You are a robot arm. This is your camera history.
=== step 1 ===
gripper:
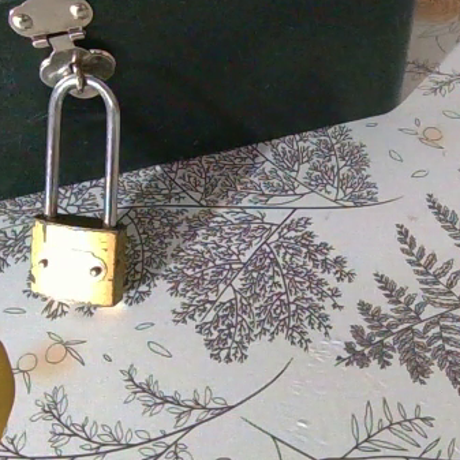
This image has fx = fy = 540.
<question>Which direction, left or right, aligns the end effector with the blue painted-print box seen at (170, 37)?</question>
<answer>left</answer>
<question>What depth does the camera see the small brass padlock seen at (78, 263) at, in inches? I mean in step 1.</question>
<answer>6.6</answer>
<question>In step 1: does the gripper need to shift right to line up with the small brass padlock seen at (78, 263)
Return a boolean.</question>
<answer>False</answer>
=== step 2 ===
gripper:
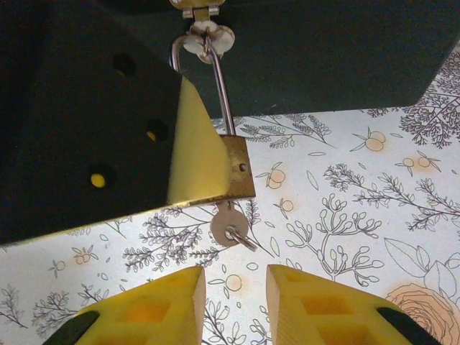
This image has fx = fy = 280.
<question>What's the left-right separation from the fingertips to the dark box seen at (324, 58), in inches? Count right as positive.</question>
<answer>1.8</answer>
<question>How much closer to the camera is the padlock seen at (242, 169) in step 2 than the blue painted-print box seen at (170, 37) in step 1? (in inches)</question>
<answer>2.3</answer>
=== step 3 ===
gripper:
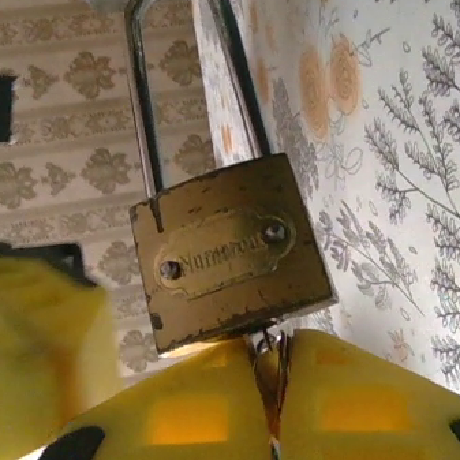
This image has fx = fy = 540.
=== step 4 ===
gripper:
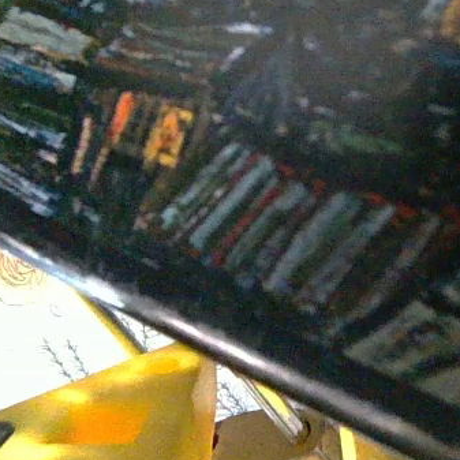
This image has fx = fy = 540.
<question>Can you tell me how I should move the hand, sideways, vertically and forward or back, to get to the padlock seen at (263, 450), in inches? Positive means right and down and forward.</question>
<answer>(-0.1, 1.6, 0.5)</answer>
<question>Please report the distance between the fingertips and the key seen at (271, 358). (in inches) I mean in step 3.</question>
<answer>0.6</answer>
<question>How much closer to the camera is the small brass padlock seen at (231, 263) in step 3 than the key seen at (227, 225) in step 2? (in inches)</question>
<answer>0.8</answer>
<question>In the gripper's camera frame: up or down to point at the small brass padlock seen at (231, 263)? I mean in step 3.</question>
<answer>up</answer>
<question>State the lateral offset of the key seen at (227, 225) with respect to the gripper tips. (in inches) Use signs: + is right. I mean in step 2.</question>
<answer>-0.1</answer>
